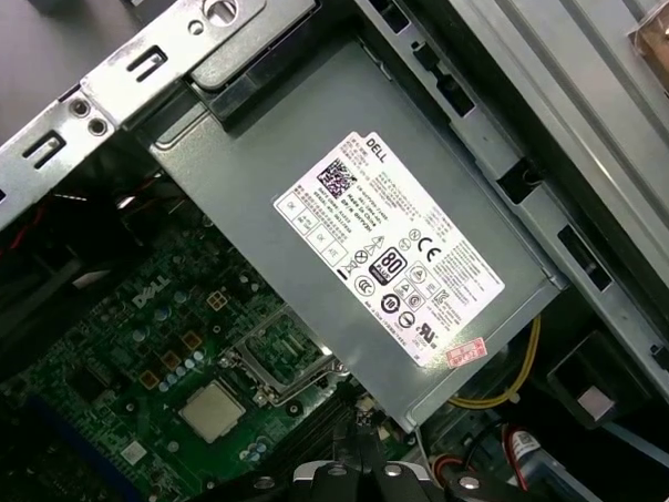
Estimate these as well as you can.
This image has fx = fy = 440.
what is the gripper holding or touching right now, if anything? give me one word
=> nothing
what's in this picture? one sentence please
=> it's a look inside an open dell desktop computer, with a grey metal power supply with a white label, a green motherboard, some cables, and part of a black gripper at the bottom edge.
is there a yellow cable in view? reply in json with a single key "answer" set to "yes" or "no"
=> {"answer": "yes"}
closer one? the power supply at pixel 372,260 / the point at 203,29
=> point at 203,29
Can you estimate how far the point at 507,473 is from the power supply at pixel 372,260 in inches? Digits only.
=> 10.5
